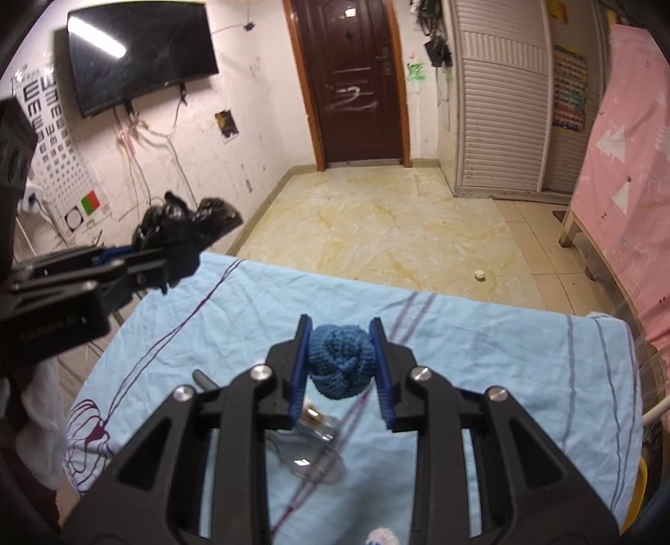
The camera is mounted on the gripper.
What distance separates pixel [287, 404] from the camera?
6.9 cm
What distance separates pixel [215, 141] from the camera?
133.0 cm
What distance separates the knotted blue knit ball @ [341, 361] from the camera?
9.6 cm
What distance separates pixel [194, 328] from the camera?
23.4 cm
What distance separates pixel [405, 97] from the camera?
181.9 cm
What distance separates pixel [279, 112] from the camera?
207.3 cm
